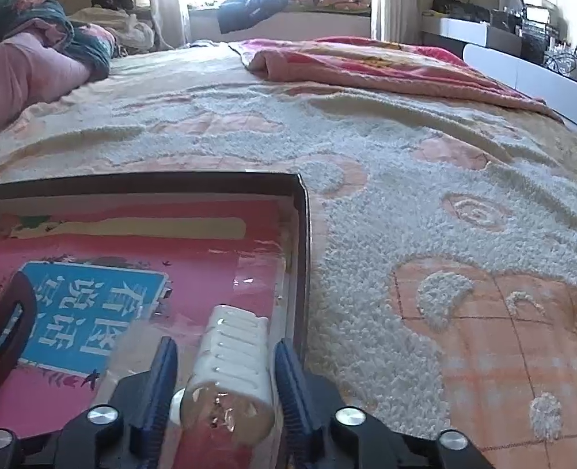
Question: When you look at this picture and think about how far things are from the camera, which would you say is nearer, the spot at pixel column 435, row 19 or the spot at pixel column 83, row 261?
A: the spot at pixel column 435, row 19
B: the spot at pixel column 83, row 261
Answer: B

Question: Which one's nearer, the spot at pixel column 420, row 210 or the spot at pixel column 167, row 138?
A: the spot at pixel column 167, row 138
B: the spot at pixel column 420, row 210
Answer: B

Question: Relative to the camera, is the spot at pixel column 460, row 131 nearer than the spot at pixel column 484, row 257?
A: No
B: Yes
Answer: A

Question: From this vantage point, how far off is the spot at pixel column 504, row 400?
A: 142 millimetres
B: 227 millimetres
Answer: A

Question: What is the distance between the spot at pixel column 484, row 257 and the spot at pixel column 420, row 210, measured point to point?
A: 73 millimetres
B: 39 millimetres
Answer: A

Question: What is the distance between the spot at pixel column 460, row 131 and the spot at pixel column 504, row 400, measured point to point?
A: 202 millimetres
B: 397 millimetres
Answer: B

